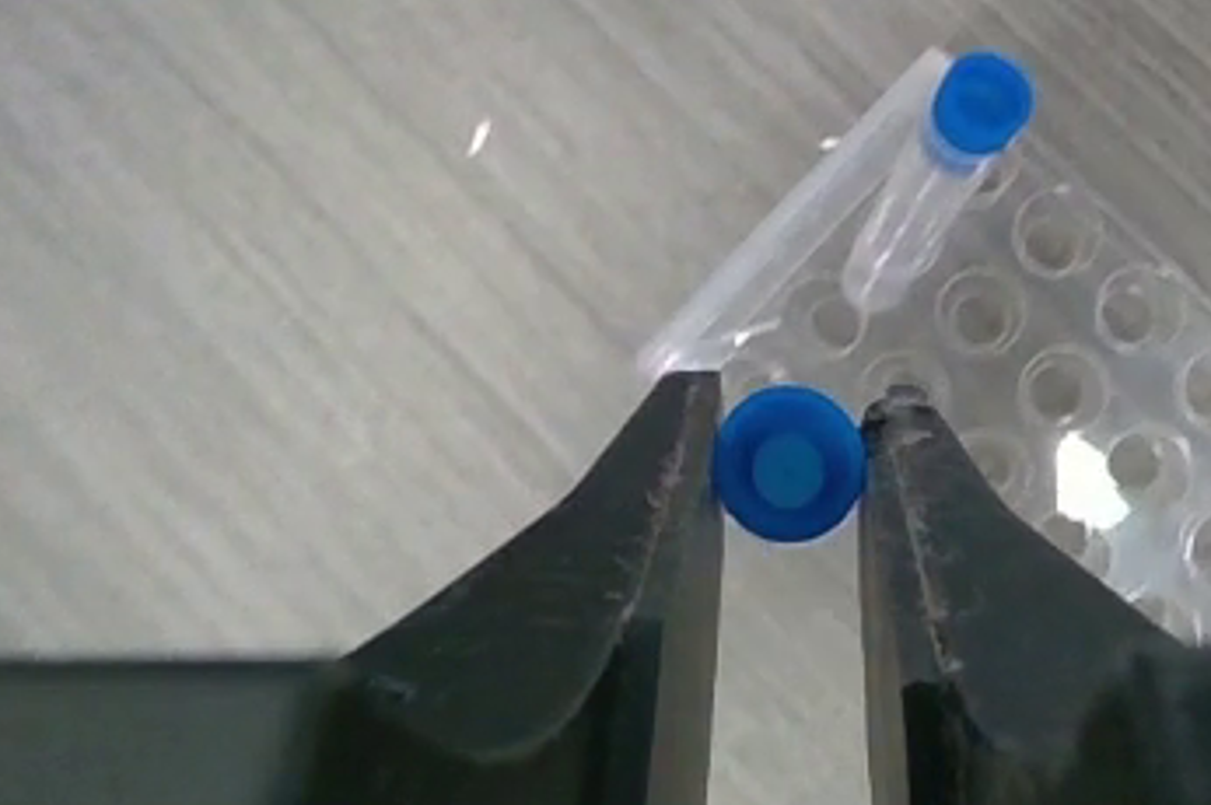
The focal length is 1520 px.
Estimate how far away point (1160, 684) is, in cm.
3.7
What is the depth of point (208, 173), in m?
0.30
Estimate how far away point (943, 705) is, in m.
0.07
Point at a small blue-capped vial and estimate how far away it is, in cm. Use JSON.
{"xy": [785, 456], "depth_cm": 12.5}
